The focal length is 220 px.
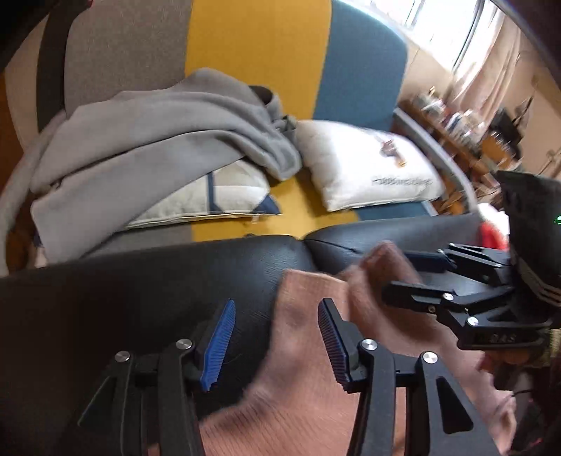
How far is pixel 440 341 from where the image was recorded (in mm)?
115

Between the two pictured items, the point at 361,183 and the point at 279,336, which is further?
the point at 361,183

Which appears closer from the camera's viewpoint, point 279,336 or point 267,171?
point 279,336

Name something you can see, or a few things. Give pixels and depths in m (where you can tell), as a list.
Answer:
- pink knitted sweater (315, 396)
- grey garment (157, 129): 0.298 m
- white pillow (368, 167): 0.460 m
- red cloth (490, 233)

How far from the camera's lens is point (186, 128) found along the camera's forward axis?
0.317m

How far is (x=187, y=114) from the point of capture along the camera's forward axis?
1.056 feet

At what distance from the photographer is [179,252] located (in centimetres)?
16.3

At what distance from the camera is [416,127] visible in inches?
23.95

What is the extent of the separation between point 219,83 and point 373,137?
435 millimetres

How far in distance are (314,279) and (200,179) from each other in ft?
0.925

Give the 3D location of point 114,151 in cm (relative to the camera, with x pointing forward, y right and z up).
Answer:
(27.0, -27.8, 16.0)

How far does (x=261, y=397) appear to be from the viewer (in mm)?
107

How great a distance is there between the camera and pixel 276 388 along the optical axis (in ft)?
0.368

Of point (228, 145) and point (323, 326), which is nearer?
point (323, 326)

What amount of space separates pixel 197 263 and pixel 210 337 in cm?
9.2

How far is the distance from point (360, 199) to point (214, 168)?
322 millimetres

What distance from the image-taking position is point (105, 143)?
26.5cm

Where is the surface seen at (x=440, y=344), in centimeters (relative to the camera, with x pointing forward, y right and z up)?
(11.4, 12.3, -7.5)
